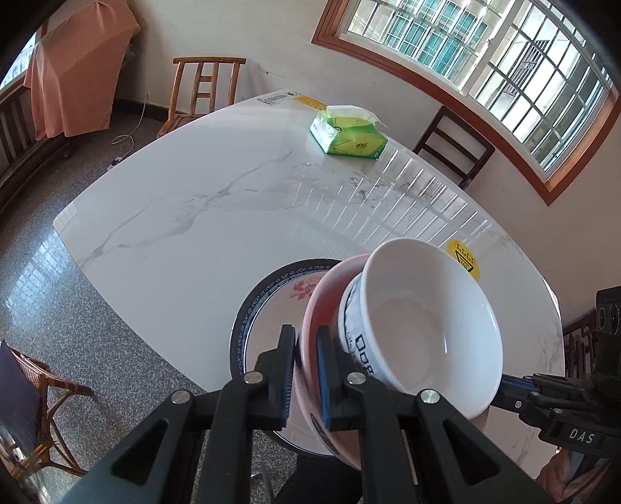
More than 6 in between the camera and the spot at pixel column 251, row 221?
Yep
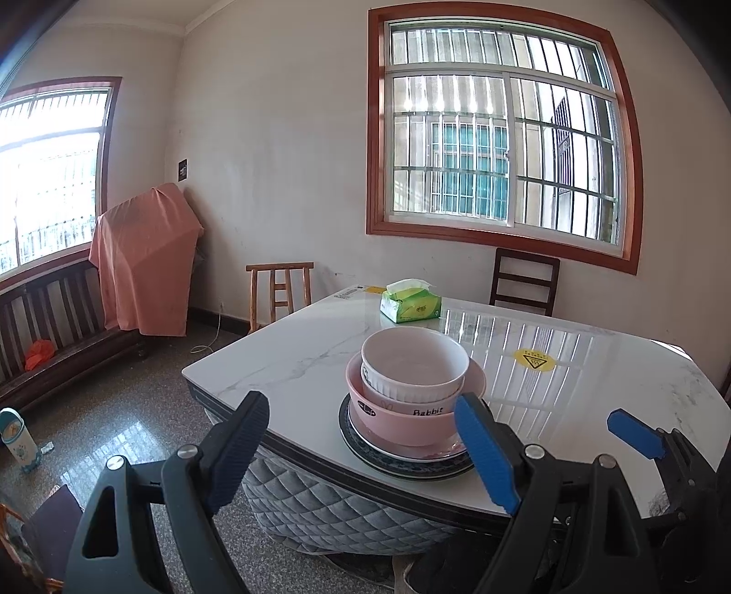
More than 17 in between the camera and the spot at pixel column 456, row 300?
Yep
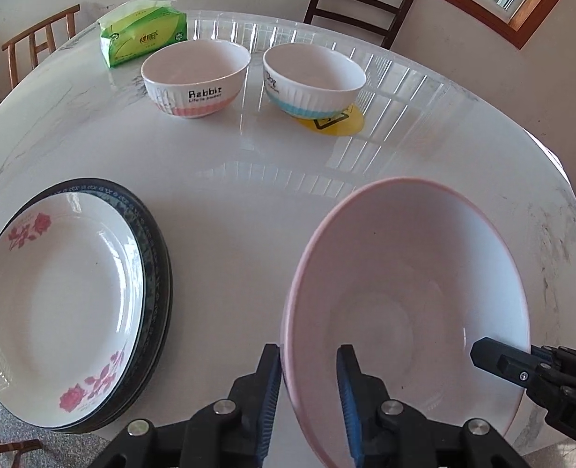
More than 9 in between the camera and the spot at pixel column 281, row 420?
Nope
